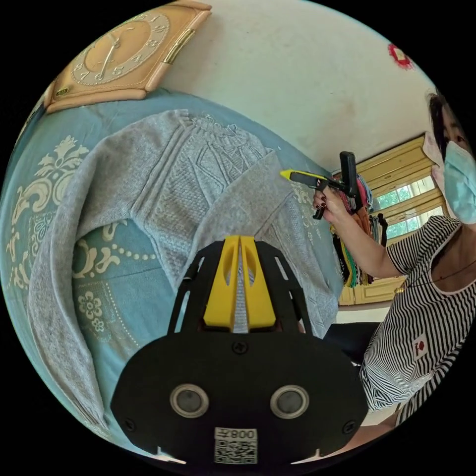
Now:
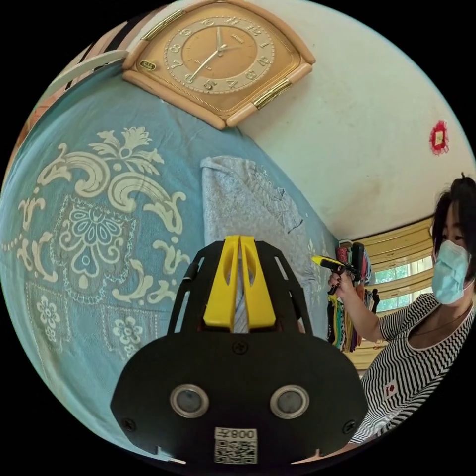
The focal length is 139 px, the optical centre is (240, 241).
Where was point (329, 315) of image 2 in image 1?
[337, 248]
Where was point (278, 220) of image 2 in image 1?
[234, 155]
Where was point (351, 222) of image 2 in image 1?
[336, 149]
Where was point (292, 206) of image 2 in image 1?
[251, 139]
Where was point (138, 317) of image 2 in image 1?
[93, 289]
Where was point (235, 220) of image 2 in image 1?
[169, 167]
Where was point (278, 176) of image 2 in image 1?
[228, 116]
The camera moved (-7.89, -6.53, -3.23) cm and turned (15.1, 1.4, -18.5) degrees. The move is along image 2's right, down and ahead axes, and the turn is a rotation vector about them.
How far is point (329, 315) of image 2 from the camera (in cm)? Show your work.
Same point in image 1: (337, 248)
Lens distortion: too large to triangulate
Depth ≈ 68.0 cm
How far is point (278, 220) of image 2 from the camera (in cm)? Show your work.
Same point in image 1: (234, 155)
Lens distortion: too large to triangulate
Depth ≈ 39.0 cm
